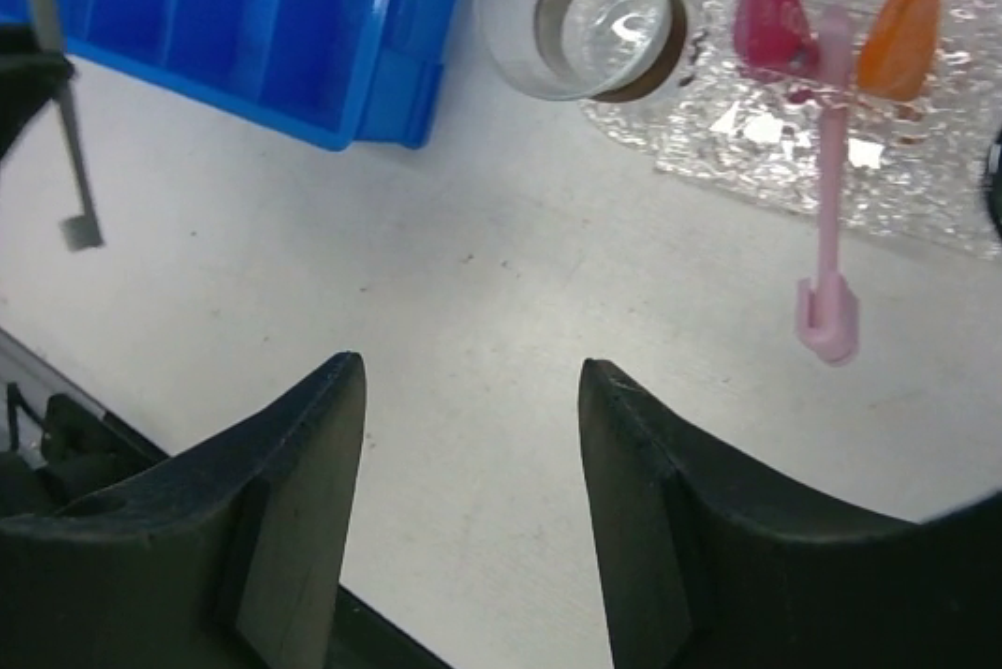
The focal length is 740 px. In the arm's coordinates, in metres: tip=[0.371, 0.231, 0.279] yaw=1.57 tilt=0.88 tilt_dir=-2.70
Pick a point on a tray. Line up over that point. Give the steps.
Tray: at (993, 40)
Where the gripper would land: (711, 270)
Gap right in the image ≈ 0.119 m
Gap up in the image ≈ 0.108 m
Image right, in the arm's axes = (cos(yaw), sin(yaw)) = (cos(1.57), sin(1.57)) = (0.001, 1.000)
Image up, in the arm's axes = (-sin(yaw), cos(yaw)) = (-1.000, 0.001)
Move = gap right × image right + gap up × image up = 0.119 × (0.001, 1.000) + 0.108 × (-1.000, 0.001) = (-0.108, 0.119) m
Target = tip + move = (0.371, 0.231) + (-0.108, 0.119) = (0.263, 0.350) m
Length of the move = √((-0.108)² + 0.119²) = 0.161 m
Already lined up (within 0.02 m)? 0.161 ≥ 0.02, so no
